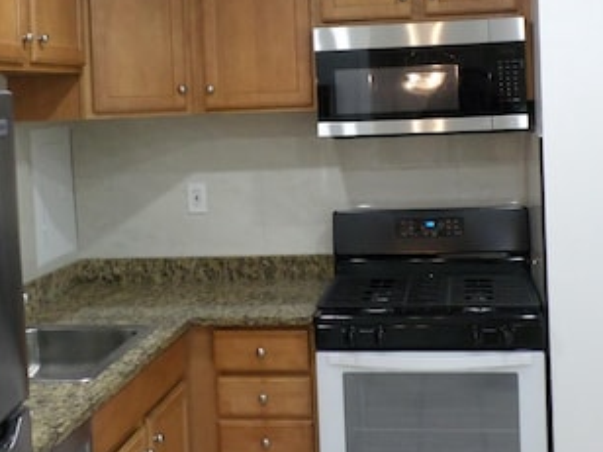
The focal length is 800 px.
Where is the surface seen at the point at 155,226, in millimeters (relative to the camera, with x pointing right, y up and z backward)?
(-594, 6, -3329)

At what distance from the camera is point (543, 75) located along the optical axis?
2.44 m

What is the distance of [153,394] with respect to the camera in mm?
2501

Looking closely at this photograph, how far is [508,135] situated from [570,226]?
67cm

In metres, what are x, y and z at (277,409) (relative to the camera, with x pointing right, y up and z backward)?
(-0.08, -0.61, -2.81)

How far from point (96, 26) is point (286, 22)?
67 centimetres

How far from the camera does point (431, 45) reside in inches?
106

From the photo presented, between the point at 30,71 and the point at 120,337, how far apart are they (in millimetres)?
886

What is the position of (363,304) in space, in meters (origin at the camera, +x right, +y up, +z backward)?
(0.21, -0.26, -2.72)

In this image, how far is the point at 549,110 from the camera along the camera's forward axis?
8.05 ft

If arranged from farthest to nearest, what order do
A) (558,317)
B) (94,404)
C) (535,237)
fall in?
(535,237)
(558,317)
(94,404)

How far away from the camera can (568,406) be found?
2.59 m

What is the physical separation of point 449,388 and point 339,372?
0.36m

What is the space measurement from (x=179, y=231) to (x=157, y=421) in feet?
3.19

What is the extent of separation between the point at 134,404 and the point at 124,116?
3.38 ft

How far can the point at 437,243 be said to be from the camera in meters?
3.09

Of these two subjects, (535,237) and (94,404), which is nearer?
(94,404)

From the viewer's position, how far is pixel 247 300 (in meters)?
2.95

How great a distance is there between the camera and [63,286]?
3205mm

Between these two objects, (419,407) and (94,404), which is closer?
(94,404)

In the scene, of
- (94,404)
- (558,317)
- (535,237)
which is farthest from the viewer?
(535,237)

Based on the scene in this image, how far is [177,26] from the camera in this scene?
9.45 feet

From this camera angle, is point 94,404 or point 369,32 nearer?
point 94,404
